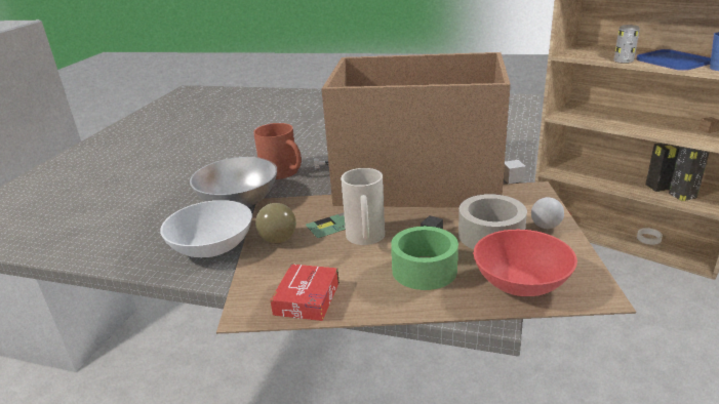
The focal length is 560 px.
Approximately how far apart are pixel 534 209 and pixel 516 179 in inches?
6.73

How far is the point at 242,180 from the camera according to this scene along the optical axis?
1.12 metres

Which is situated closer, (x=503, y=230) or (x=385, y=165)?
(x=503, y=230)

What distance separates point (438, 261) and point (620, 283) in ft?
5.40

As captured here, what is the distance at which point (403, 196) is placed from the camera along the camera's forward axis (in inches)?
39.60

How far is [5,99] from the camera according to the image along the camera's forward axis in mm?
1562

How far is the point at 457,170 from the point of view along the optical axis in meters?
0.97

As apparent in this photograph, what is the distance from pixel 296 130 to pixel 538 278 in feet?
2.55

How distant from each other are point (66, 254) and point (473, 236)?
2.235 ft

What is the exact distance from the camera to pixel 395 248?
2.658ft

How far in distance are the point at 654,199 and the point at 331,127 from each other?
1.69m

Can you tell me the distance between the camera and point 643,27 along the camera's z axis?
7.205 ft

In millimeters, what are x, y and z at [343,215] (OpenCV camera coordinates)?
(-29, 25, 999)

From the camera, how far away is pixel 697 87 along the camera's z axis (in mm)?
2160

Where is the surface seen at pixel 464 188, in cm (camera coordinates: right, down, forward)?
(18.1, -2.4, 98.2)

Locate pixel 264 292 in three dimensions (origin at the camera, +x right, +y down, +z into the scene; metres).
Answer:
(-0.139, 0.133, 0.815)

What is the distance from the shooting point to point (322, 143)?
1.31m

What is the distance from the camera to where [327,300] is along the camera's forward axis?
77.0 cm

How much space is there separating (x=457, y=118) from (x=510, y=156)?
30.6 cm
